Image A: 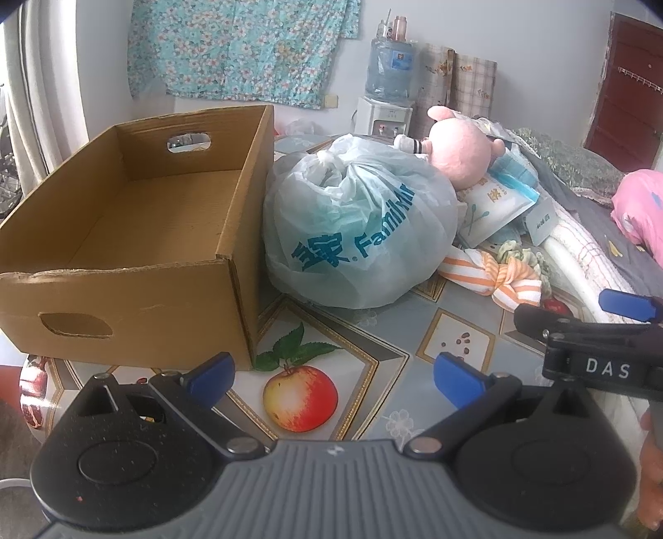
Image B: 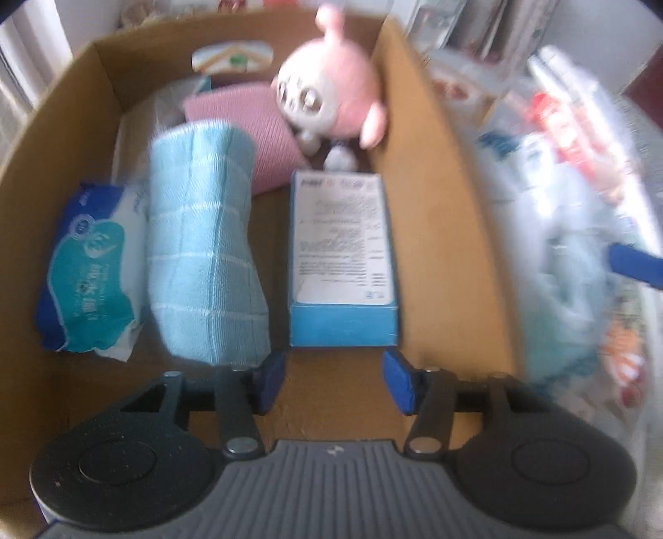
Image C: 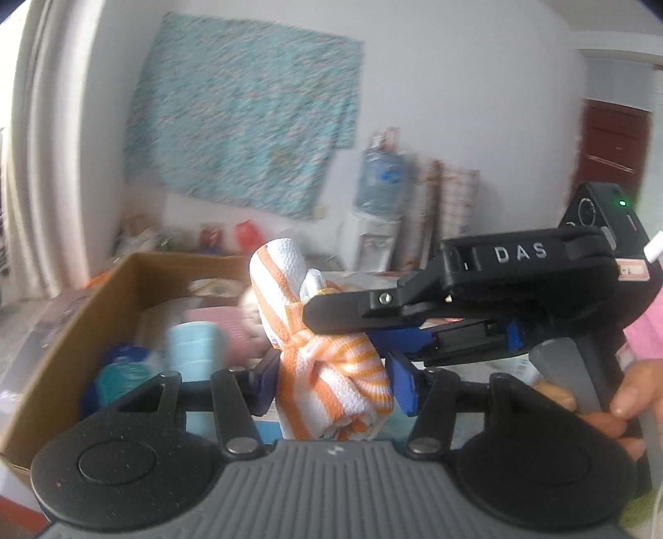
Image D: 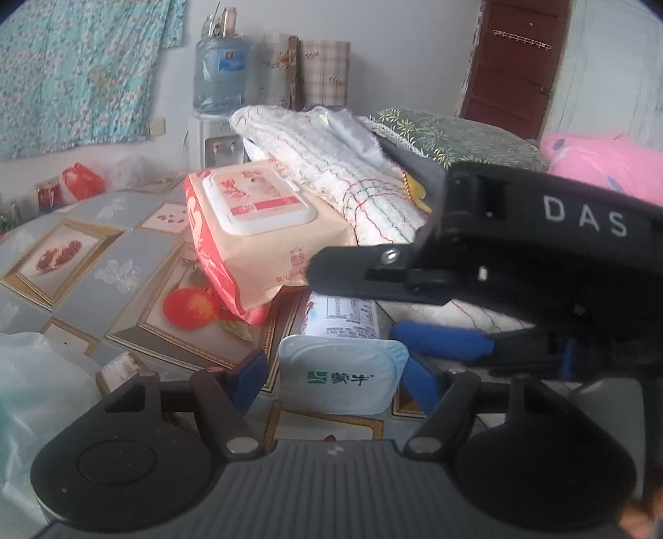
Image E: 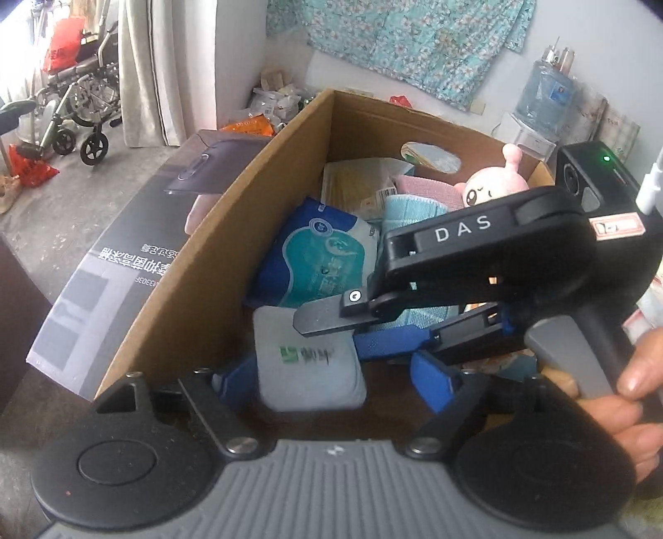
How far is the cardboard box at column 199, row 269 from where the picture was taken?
Roughly 0.143 m.
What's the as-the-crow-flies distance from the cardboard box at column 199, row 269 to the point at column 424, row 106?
Roughly 1.915 m.
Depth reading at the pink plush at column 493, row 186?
Roughly 0.293 m.
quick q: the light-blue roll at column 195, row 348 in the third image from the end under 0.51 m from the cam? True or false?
True.
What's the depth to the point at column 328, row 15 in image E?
Roughly 1.261 m.
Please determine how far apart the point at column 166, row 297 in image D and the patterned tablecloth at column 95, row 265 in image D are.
Roughly 0.101 m.
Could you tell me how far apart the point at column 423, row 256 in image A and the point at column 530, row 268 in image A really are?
Roughly 0.124 m.
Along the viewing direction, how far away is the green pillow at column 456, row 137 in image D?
Roughly 0.464 m.
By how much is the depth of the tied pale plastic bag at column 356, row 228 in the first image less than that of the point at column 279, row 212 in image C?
1.719 m.
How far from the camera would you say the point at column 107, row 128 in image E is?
Roughly 1.350 m.
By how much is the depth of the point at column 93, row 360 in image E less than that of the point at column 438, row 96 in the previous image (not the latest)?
1.865 m.
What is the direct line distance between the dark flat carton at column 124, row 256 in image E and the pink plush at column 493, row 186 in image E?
Roughly 0.443 m.
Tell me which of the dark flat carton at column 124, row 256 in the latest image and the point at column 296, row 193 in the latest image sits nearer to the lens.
The point at column 296, row 193 in the latest image.
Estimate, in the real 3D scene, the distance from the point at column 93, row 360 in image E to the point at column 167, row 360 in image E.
Roughly 0.205 m.
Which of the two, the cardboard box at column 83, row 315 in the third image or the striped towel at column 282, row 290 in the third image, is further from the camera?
The cardboard box.
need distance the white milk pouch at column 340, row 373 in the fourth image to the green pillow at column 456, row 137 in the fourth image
Roughly 0.481 m.
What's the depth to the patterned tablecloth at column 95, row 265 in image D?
Roughly 0.235 m.
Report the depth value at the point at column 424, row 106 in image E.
Roughly 1.618 m.
